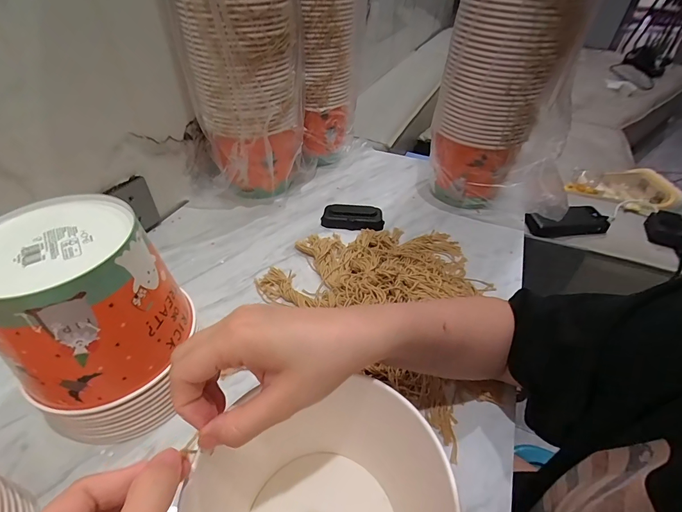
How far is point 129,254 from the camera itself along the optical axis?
0.951ft

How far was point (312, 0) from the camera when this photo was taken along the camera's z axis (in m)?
0.585

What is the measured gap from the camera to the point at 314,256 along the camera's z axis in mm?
563

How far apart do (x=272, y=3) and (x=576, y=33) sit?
0.429m

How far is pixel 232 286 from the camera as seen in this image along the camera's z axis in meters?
0.520

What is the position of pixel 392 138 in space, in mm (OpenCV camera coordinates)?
(216, -496, 1503)

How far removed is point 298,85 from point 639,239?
29.30 inches

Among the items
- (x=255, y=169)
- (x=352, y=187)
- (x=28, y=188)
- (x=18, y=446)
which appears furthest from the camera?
(x=352, y=187)

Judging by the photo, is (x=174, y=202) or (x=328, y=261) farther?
(x=174, y=202)

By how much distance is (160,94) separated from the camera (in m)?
0.566

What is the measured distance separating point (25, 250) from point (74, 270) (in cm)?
6.4

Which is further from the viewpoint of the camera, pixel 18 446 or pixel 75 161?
pixel 75 161

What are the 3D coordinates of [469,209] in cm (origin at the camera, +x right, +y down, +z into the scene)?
(24.0, -8.6, 66.5)

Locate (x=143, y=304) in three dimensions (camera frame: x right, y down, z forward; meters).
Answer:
(-0.171, 0.042, 0.307)

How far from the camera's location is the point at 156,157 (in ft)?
1.937

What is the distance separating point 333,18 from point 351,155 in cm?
26.2

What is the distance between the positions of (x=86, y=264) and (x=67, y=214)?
88mm

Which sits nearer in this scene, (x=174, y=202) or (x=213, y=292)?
(x=213, y=292)

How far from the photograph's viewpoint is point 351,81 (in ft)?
2.239

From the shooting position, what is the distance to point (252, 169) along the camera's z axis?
0.623 metres

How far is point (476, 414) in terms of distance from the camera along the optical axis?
39.0 cm

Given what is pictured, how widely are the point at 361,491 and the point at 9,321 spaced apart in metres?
0.314

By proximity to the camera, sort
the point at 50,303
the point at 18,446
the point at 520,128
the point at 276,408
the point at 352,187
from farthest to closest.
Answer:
the point at 352,187
the point at 520,128
the point at 18,446
the point at 50,303
the point at 276,408
